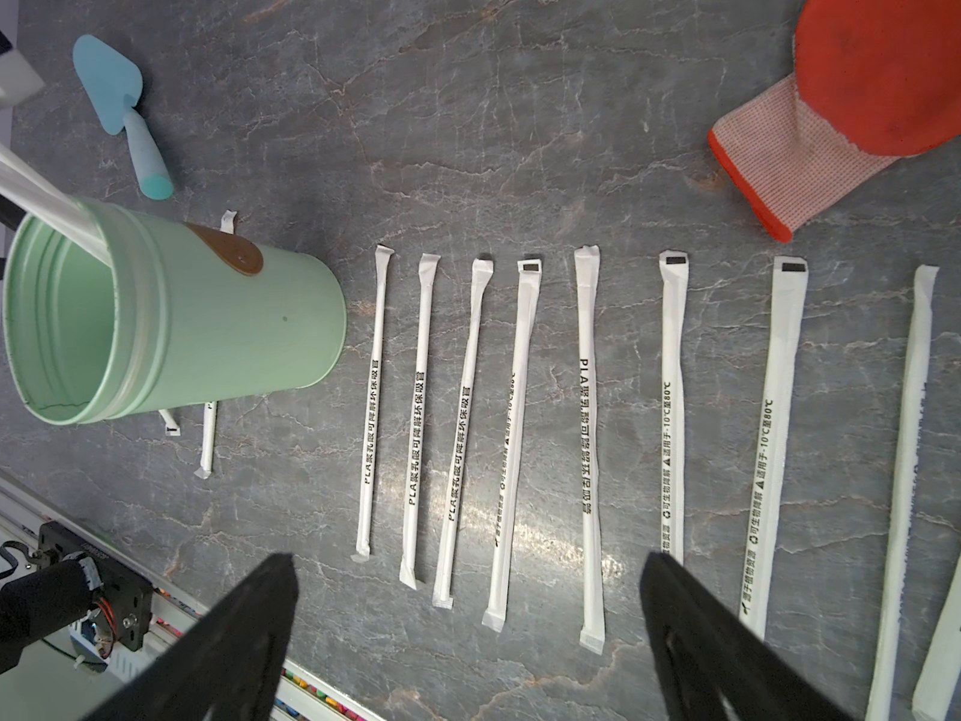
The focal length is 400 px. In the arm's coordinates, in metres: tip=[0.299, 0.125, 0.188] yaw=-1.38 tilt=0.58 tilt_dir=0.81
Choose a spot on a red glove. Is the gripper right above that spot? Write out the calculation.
Red glove: pixel (903, 68)
Going straight down, the gripper lands at: (563, 436)
Gap right in the image ≈ 0.155 m
Gap up in the image ≈ 0.173 m
Image right, in the arm's axes = (cos(yaw), sin(yaw)) = (cos(-1.38), sin(-1.38)) = (0.190, -0.982)
Image up, in the arm's axes = (-sin(yaw), cos(yaw)) = (0.982, 0.190)
Move = gap right × image right + gap up × image up = 0.155 × (0.190, -0.982) + 0.173 × (0.982, 0.190) = (0.199, -0.119) m
New position = tip + move = (0.299, 0.125) + (0.199, -0.119) = (0.498, 0.006) m
Length of the move = √(0.199² + (-0.119)²) = 0.232 m
Lined up (within 0.02 m)? 0.232 ≥ 0.02, so no
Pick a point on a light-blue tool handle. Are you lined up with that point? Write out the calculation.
Light-blue tool handle: pixel (151, 171)
Going straight down, the gripper lands at: (563, 436)
Gap right in the image ≈ -0.364 m
Gap up in the image ≈ 0.199 m
Image right, in the arm's axes = (cos(yaw), sin(yaw)) = (cos(-1.38), sin(-1.38)) = (0.190, -0.982)
Image up, in the arm's axes = (-sin(yaw), cos(yaw)) = (0.982, 0.190)
Move = gap right × image right + gap up × image up = -0.364 × (0.190, -0.982) + 0.199 × (0.982, 0.190) = (0.126, 0.395) m
New position = tip + move = (0.299, 0.125) + (0.126, 0.395) = (0.425, 0.520) m
Length of the move = √(0.126² + 0.395²) = 0.415 m
Lined up (within 0.02 m)? 0.415 ≥ 0.02, so no
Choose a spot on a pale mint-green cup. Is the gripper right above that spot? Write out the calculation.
Pale mint-green cup: pixel (158, 331)
Going straight down, the gripper lands at: (563, 436)
Gap right in the image ≈ -0.174 m
Gap up in the image ≈ 0.057 m
Image right, in the arm's axes = (cos(yaw), sin(yaw)) = (cos(-1.38), sin(-1.38)) = (0.190, -0.982)
Image up, in the arm's axes = (-sin(yaw), cos(yaw)) = (0.982, 0.190)
Move = gap right × image right + gap up × image up = -0.174 × (0.190, -0.982) + 0.057 × (0.982, 0.190) = (0.023, 0.182) m
New position = tip + move = (0.299, 0.125) + (0.023, 0.182) = (0.322, 0.307) m
Length of the move = √(0.023² + 0.182²) = 0.183 m
Lined up (within 0.02 m)? 0.183 ≥ 0.02, so no
